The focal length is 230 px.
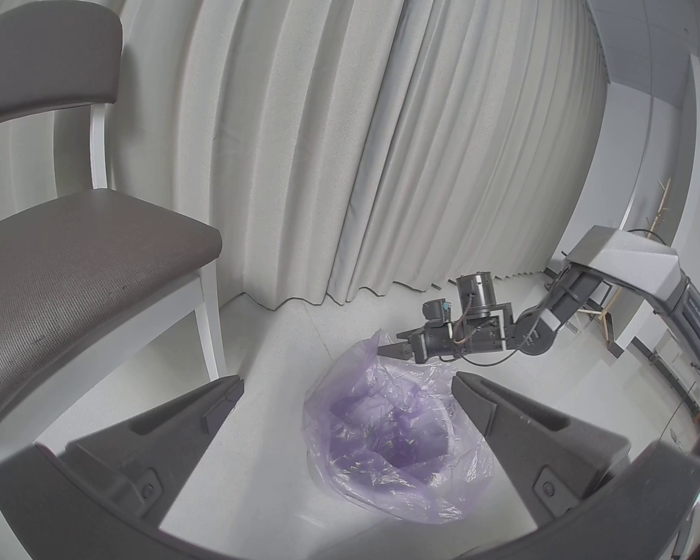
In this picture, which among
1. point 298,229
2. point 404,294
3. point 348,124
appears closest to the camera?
point 348,124

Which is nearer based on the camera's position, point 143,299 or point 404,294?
point 143,299

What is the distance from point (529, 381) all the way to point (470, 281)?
0.884 meters

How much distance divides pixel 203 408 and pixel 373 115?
2.453ft

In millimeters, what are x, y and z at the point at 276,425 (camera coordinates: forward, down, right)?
(461, 343, -167)

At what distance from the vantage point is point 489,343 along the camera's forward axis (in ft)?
0.977

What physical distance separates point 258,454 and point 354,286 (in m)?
0.638

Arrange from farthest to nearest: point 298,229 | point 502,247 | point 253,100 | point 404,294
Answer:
point 502,247, point 404,294, point 298,229, point 253,100

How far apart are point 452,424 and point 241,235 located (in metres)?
0.721

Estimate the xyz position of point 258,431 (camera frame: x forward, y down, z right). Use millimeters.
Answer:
(436, 347, -203)

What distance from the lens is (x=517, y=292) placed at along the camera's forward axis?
5.346 feet

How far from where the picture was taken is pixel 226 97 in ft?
1.196

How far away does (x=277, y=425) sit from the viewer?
0.461 meters

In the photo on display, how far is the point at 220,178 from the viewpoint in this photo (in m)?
0.471

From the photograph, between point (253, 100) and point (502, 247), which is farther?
point (502, 247)

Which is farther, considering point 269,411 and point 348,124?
point 348,124

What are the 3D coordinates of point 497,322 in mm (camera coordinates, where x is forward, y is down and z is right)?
(295, 63, 216)

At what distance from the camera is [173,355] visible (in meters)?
0.505

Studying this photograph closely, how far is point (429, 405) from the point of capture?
36.6cm

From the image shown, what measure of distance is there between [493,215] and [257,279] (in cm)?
123.9

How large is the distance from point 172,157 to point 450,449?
0.859m

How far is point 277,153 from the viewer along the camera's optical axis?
20.37 inches

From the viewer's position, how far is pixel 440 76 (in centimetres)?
57.7
